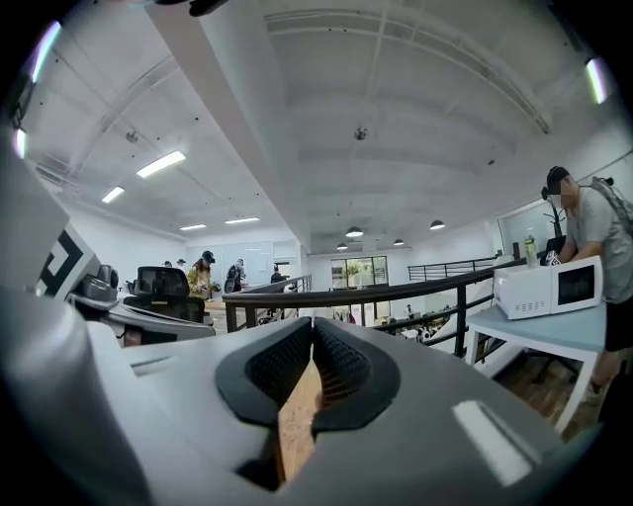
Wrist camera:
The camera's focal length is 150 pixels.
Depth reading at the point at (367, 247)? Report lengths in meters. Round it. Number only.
6.7
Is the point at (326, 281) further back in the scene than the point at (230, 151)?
yes
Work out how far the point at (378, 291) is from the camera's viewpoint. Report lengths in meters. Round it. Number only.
0.8
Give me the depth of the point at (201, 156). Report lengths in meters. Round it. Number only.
2.6
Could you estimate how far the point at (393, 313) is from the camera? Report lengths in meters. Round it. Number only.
7.3
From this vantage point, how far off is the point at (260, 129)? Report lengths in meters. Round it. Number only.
1.1
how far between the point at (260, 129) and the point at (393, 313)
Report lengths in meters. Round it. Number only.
9.1
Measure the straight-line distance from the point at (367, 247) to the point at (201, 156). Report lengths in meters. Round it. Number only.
6.8
